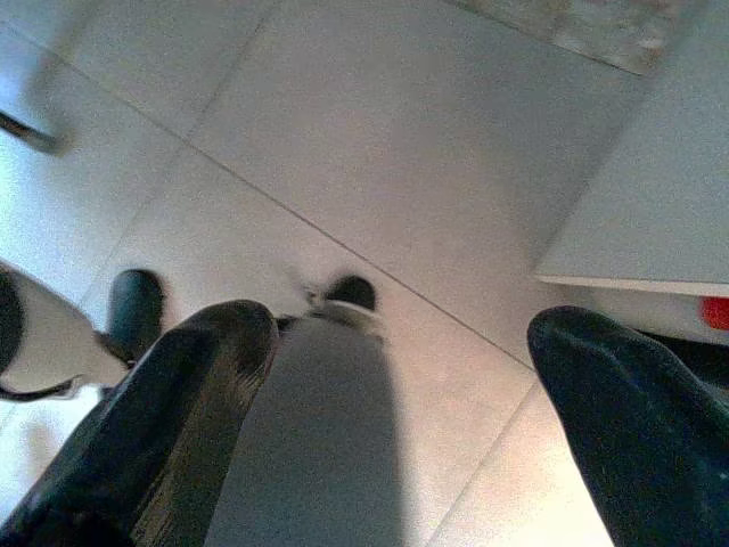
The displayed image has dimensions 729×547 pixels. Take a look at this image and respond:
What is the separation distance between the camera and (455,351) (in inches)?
23.28

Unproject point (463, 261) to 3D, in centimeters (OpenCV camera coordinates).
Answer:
(13.3, -1.0, 62.3)

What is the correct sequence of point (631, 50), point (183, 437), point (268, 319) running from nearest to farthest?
point (183, 437) < point (268, 319) < point (631, 50)

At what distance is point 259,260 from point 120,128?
26.6 cm

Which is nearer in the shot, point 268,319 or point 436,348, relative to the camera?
point 268,319

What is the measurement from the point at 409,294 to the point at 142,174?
0.403 m

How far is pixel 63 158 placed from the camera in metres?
0.642

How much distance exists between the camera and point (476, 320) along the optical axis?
61.4 cm

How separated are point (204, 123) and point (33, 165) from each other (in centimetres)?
25.1

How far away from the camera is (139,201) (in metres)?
0.643

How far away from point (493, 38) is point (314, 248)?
0.360m

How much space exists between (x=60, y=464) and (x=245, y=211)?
23.59 inches

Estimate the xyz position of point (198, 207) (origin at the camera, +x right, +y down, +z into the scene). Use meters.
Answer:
(-0.229, -0.084, 0.639)

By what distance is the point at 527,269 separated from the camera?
61.9cm

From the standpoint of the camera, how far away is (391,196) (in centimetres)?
61.8

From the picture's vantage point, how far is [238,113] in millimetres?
626

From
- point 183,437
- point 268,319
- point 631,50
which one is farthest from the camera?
point 631,50

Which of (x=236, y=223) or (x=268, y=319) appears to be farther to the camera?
(x=236, y=223)

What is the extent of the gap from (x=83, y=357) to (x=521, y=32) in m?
0.615

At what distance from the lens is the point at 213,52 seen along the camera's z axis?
2.044ft

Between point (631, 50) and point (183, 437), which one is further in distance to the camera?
point (631, 50)

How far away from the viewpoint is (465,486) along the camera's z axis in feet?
1.979

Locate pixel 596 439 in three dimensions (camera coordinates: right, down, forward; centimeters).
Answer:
(3.9, 2.8, 7.7)
